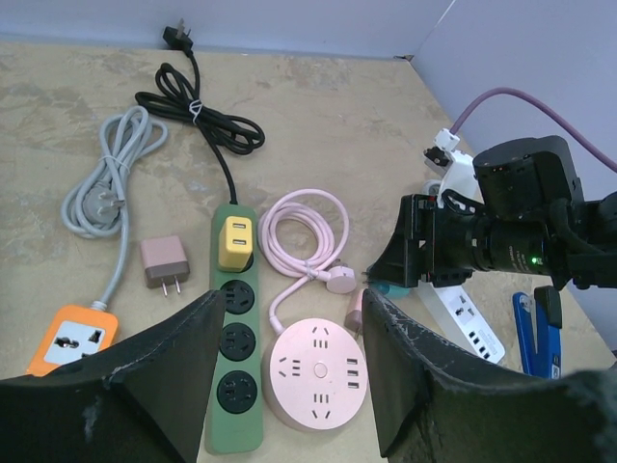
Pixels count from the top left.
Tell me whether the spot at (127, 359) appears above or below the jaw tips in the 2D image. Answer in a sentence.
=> In the 2D image, the spot at (127, 359) is below the jaw tips.
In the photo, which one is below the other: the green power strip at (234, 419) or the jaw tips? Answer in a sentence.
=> The green power strip at (234, 419) appears below the jaw tips in the photo.
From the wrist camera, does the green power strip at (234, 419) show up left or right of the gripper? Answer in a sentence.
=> Relative to the end effector, the green power strip at (234, 419) falls on the left.
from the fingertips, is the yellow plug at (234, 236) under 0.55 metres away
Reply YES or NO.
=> YES
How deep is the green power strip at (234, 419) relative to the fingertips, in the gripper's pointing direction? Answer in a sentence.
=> Along where the gripper points, the separation between its tips and the green power strip at (234, 419) is 0.7 inches.
